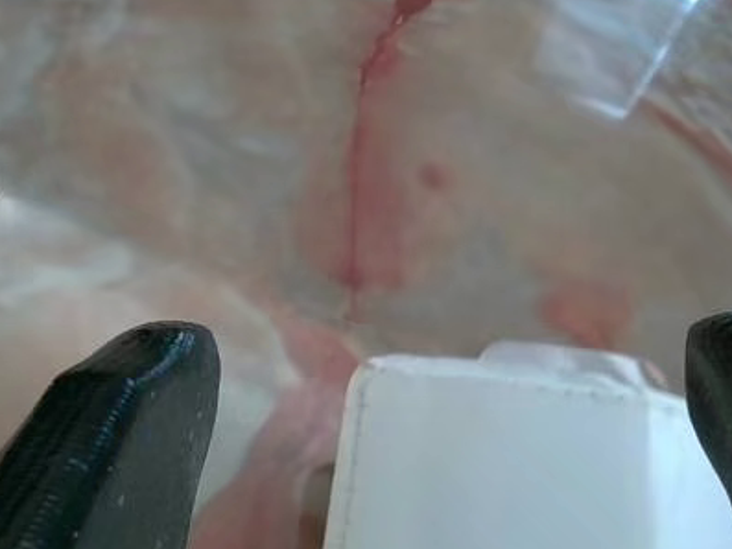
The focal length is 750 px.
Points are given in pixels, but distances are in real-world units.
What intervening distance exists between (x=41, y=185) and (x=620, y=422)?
0.149 m

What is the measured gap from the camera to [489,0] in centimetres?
34.0

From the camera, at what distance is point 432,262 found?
0.664 feet

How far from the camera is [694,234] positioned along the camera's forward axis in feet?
0.822

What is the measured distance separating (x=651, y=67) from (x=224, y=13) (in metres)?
0.197

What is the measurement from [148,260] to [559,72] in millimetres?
204

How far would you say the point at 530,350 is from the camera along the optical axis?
189 millimetres

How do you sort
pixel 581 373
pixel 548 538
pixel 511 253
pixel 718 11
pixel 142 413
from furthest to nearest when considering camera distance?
pixel 718 11 > pixel 511 253 > pixel 581 373 > pixel 548 538 > pixel 142 413

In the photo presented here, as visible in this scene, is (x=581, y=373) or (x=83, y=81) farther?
(x=83, y=81)

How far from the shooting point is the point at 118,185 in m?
0.191

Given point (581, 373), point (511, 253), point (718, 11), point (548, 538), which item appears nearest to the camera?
point (548, 538)

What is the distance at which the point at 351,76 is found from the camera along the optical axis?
26.0 centimetres

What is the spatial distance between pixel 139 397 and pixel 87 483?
12 mm

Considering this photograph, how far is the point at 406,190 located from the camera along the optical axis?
22.2cm

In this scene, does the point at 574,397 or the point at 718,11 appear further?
the point at 718,11

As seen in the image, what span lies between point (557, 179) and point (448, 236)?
6.0 cm

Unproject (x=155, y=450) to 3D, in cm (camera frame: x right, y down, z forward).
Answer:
(-2.1, 1.8, 7.6)

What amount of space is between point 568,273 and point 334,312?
7.7cm

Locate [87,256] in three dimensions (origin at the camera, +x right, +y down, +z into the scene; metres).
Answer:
(-0.063, -0.004, 0.171)

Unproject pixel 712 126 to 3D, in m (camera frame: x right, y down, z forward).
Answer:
(0.150, -0.064, 0.315)

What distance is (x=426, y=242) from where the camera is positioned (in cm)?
20.8

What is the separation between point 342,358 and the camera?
169 millimetres

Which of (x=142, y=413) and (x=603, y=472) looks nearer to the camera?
(x=142, y=413)
